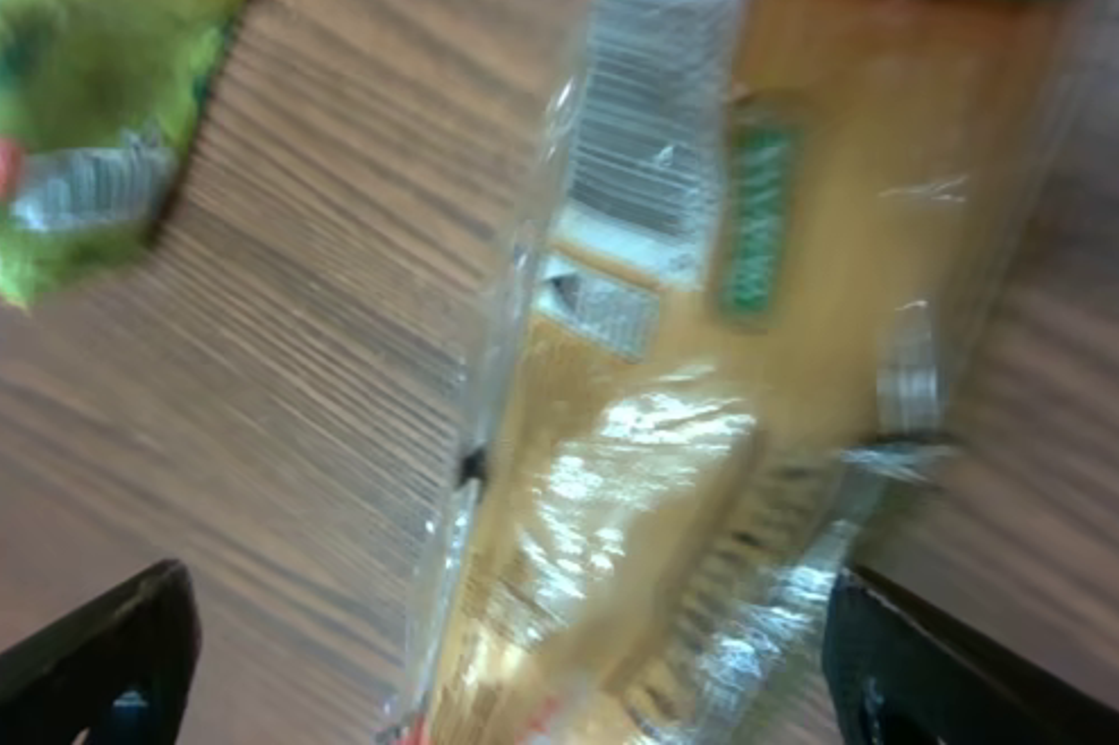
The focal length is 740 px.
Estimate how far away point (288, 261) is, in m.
0.196
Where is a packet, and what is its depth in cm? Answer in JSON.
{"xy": [32, 39], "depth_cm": 15.9}
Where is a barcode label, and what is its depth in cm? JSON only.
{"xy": [646, 177], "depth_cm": 10.7}
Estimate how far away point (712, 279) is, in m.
0.107
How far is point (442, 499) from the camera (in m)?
0.197
